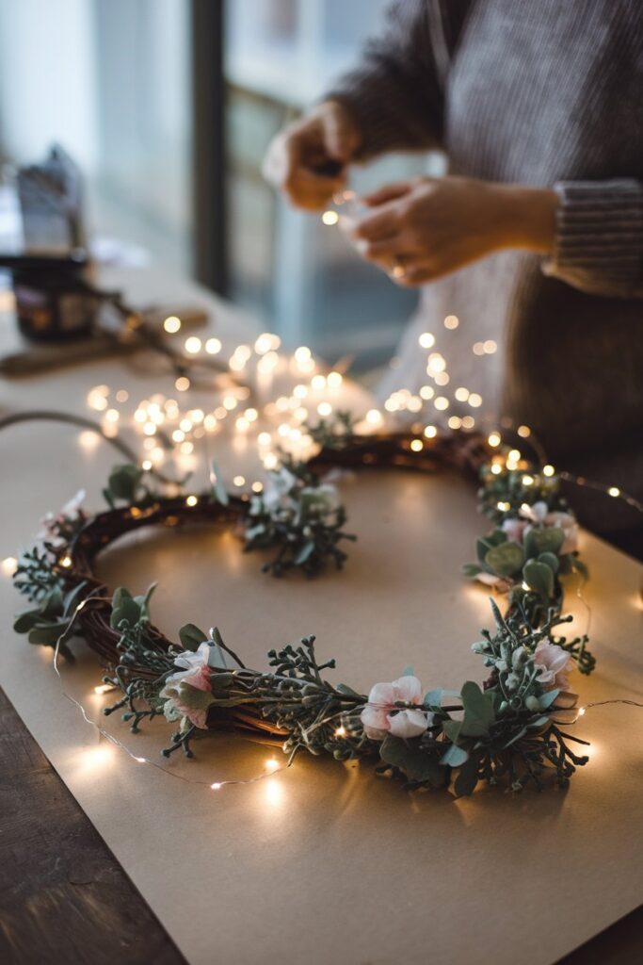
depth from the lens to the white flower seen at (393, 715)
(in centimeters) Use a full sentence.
The distance between the lens and the white flower seen at (393, 715) is 85.3cm.

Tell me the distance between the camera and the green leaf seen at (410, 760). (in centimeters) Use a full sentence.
The camera is separated from the green leaf seen at (410, 760) by 85.0cm.

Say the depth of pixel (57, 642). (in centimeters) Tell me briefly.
Along the camera's viewing axis, pixel (57, 642) is 91.9cm out.

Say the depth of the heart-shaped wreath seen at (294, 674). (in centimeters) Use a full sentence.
From the viewpoint of this photo, the heart-shaped wreath seen at (294, 674) is 87.9cm away.

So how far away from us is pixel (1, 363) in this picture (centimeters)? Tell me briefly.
In this image, the depth of pixel (1, 363) is roughly 129.2cm.

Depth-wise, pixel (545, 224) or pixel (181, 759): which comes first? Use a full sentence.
Checking pixel (545, 224) against pixel (181, 759), the one with less depth is pixel (181, 759).

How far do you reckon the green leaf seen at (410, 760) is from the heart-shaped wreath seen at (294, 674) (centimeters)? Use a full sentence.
The straight-line distance between the green leaf seen at (410, 760) and the heart-shaped wreath seen at (294, 674) is 8.6cm.

